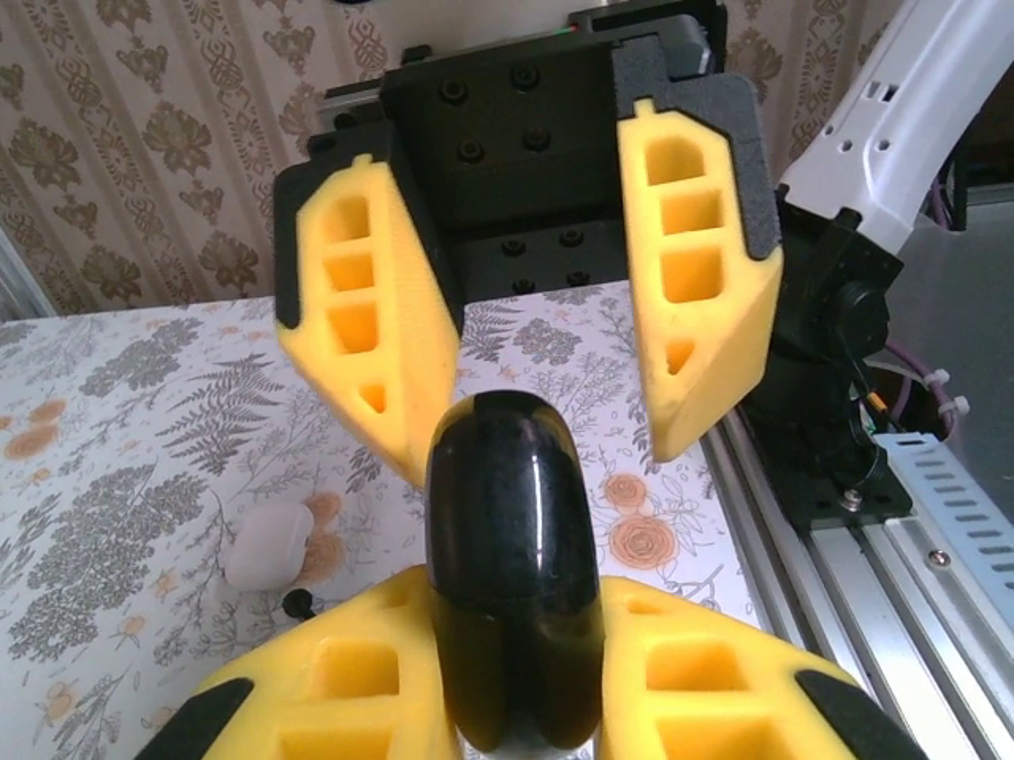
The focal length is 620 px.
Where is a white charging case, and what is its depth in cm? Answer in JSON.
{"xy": [270, 550], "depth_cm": 36.7}
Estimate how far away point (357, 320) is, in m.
0.120
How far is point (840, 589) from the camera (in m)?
0.328
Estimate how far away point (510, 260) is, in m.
0.170
